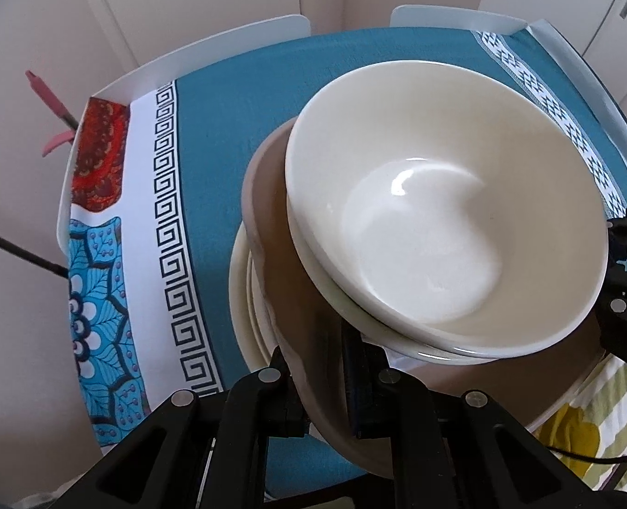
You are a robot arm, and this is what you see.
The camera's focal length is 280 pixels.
### Please report the distance between the lens and the teal tablecloth near (238, 129). Use centimeters.
22.1 cm

### How far off is the brown plate near (275, 225) from whoever took this picture? Use centimeters.
10.5 cm

### So which is further, point (186, 181) or point (136, 409)?
Point (186, 181)

